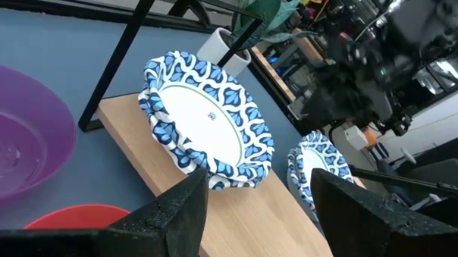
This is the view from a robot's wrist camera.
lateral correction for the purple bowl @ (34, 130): Left.
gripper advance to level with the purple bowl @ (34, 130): 132 millimetres.
